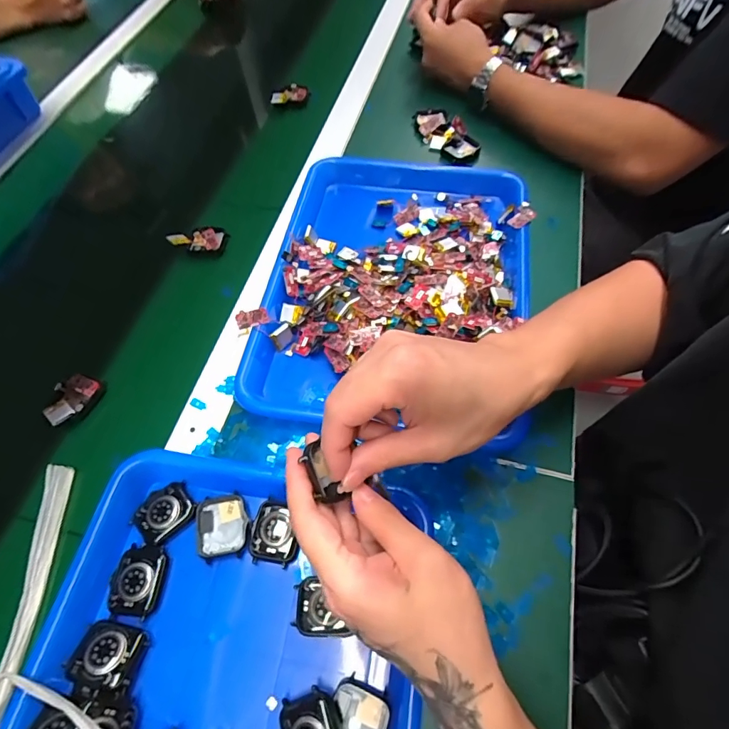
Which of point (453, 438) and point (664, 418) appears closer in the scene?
point (453, 438)

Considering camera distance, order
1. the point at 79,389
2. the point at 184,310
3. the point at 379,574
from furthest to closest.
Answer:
the point at 184,310 → the point at 79,389 → the point at 379,574

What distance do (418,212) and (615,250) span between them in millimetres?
413

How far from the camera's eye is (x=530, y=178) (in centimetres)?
56.6

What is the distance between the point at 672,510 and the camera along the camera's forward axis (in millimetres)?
346

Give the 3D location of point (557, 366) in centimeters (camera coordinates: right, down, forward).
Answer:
(12.0, 0.1, 26.9)

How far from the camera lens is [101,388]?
0.406 metres

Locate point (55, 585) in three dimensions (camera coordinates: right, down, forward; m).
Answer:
(-0.233, 0.166, 0.328)

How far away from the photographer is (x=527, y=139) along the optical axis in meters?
0.547

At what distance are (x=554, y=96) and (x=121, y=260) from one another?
108.5cm

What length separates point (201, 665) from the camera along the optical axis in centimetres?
29.7

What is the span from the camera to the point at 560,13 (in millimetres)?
675

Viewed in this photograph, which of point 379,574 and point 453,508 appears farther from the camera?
point 453,508

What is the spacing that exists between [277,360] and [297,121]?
1.415 feet

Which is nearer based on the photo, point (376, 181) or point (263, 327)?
point (263, 327)

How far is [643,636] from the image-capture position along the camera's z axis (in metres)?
0.330

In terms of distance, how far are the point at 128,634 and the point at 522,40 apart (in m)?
0.831

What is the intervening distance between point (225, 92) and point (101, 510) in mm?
1160

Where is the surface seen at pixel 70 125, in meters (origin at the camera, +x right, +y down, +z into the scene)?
(-0.748, -0.608, 1.108)

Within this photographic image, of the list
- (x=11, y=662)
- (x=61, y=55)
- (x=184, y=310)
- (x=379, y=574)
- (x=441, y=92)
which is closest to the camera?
(x=379, y=574)

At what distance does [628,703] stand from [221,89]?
4.524 ft

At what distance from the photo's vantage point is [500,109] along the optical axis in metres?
0.557

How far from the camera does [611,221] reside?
2.230 ft
